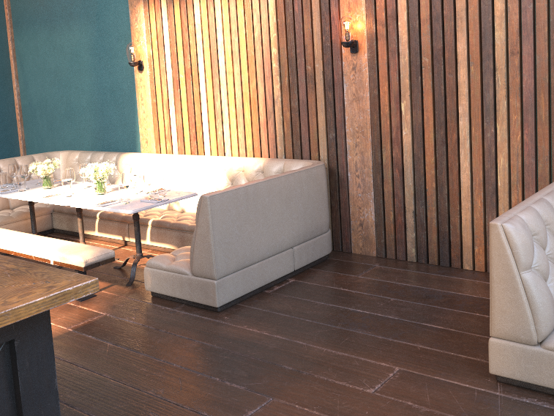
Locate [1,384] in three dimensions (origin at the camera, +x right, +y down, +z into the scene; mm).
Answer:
(-940, 602, 2224)

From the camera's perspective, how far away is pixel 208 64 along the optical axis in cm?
654

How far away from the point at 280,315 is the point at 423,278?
50.5 inches

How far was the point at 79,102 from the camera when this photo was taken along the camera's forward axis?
316 inches

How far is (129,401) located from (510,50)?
11.6 feet

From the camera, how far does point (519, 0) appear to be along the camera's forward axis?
468cm

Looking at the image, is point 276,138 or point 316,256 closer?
point 316,256

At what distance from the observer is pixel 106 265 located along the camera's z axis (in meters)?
6.01

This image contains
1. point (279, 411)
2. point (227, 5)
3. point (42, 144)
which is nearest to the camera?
point (279, 411)

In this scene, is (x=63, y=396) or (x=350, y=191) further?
(x=350, y=191)

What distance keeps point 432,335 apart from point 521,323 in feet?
2.82

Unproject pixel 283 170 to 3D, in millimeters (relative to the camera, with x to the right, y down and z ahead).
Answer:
(60, -350, 5994)

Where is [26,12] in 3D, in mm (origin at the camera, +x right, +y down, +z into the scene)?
(-3364, -2623, 8348)

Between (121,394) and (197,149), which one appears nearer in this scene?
(121,394)

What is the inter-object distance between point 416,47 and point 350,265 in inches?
74.6

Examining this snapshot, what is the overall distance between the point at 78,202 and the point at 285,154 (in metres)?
1.97

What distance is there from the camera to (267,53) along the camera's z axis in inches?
239

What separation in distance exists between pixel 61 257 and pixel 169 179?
2.03 metres

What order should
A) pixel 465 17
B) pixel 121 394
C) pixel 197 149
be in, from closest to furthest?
pixel 121 394 < pixel 465 17 < pixel 197 149

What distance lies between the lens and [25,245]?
5.30 meters

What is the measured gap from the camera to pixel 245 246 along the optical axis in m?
4.85

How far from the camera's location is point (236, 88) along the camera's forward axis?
6.38 meters

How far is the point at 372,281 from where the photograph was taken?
17.0 feet
